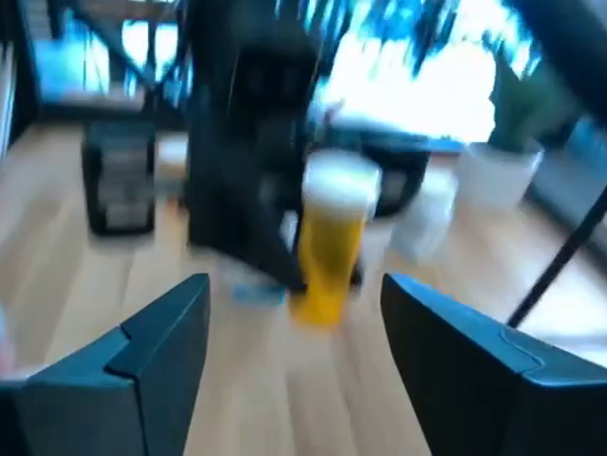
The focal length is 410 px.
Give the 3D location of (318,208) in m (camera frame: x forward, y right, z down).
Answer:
(0.136, 0.004, -0.006)

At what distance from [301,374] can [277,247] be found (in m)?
0.191

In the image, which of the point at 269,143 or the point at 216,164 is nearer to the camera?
the point at 216,164

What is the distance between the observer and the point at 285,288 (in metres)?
0.159

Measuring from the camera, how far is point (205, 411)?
281mm

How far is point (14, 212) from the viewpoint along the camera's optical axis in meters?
0.416

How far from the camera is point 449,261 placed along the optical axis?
1.551 feet

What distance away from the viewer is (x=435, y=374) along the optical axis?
3.33 inches

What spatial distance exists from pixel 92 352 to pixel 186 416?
0.029m

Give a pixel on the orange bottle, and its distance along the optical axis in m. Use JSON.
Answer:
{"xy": [330, 241], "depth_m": 0.140}

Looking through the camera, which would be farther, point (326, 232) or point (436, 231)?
point (436, 231)

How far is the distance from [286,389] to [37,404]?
0.292 meters

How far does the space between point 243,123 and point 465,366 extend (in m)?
0.171

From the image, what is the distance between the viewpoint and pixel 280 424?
28.4 centimetres

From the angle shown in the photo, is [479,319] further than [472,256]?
No

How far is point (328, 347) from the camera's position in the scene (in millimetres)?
345

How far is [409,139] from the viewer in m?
0.234

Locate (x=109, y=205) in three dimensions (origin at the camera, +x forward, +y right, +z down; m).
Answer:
(0.188, -0.091, -0.010)
